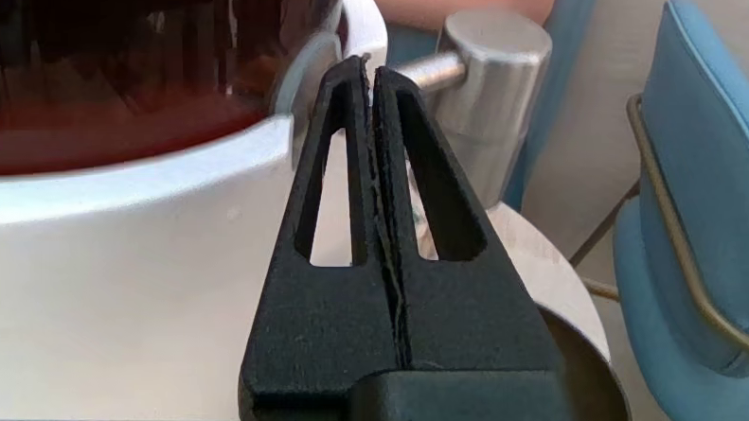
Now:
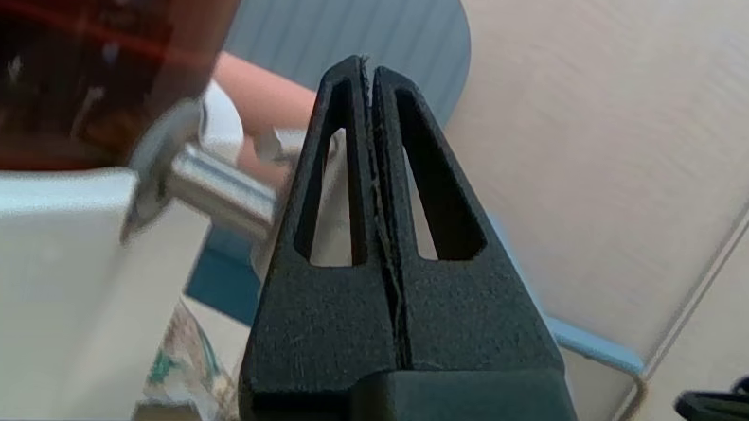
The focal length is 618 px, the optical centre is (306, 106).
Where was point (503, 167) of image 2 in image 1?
out of view
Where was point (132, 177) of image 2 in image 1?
[284, 121]
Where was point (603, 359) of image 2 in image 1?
out of view
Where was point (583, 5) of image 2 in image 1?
out of view
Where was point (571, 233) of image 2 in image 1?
out of view
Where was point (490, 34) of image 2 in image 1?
out of view
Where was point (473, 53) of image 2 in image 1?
out of view
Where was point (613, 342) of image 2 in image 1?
out of view
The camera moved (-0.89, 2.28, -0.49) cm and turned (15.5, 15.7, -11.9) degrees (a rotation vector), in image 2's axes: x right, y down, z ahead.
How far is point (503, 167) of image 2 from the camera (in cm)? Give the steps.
Match in image 1: out of view, so can't triangulate
Depth by eye ≈ 108.6 cm
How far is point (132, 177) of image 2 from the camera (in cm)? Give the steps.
Match in image 1: (284, 121)
Lens distortion: small
Without the rotation = (284, 121) rotated by (-15.5, -15.7, 11.9) degrees = (82, 274)
Shift in y = 274 - 177 = 97 px
Pixels from centre = 274 - 106 = 168 px
Depth = (focal length · move down - pixels from centre · move ahead) / shift = (618 · 2.28 - 168 · (-0.49)) / 97 = (1409.04 - (-82.32)) / 97 = 1491.36 / 97 = 15.4 cm
